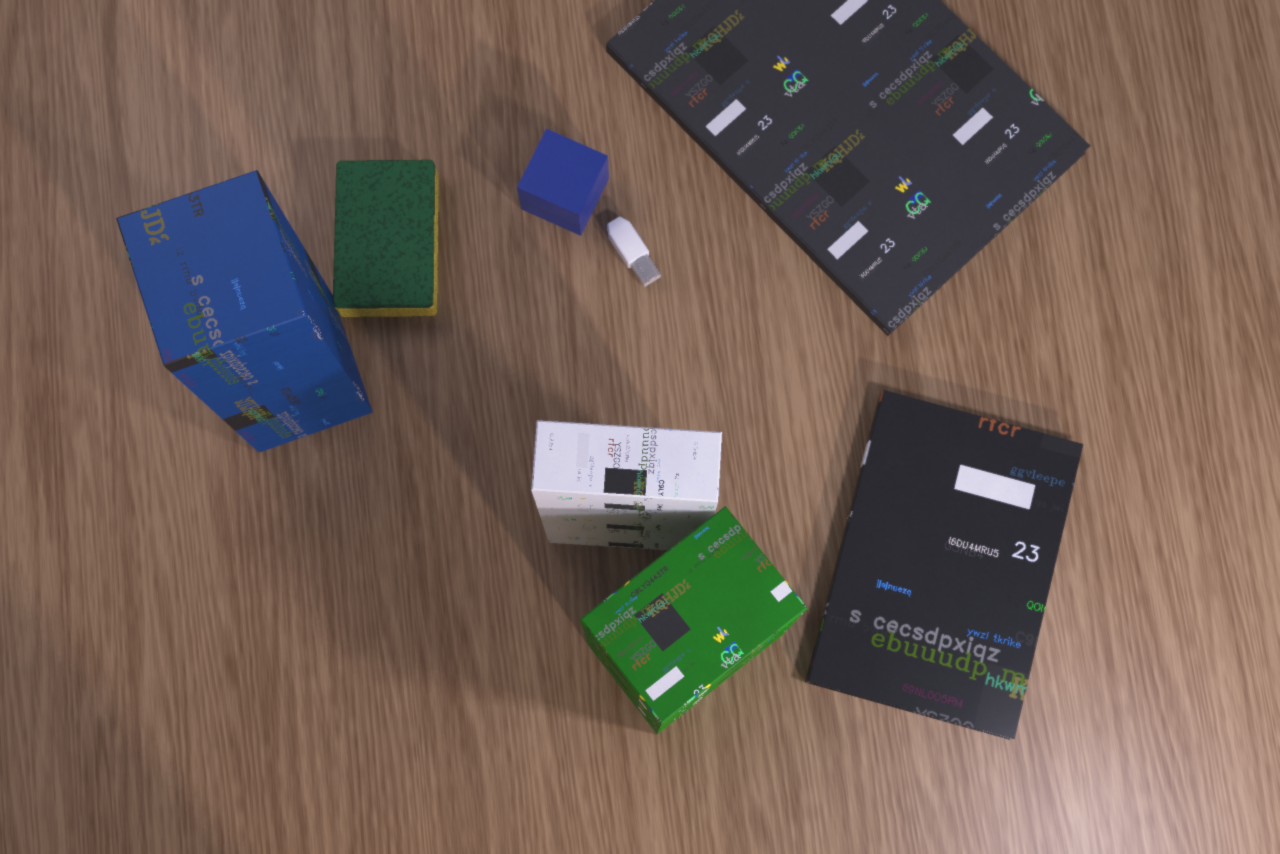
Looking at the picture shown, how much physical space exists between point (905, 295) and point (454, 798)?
0.390 metres

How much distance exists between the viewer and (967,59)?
1.082 meters

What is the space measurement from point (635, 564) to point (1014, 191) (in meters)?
0.317

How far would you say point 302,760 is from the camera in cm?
101.0

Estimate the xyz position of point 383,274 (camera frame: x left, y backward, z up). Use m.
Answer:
(0.149, -1.041, 0.089)

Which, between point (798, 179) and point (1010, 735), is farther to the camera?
point (798, 179)

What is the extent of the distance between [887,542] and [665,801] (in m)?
0.193

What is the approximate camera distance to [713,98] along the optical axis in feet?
3.531

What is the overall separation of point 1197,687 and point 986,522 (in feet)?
0.499

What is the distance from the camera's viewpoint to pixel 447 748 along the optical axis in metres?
1.011

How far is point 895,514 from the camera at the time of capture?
1.025 metres

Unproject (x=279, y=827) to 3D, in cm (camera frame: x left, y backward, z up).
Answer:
(20.2, -100.2, -22.5)

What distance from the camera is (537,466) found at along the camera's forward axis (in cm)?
85.7

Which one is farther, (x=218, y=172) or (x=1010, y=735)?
(x=218, y=172)

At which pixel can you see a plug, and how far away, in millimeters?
(632, 250), 1058 millimeters

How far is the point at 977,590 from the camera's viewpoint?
3.334ft

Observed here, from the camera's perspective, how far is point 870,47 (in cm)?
108.3

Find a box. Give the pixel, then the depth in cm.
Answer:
[624, 483], 85.5 cm
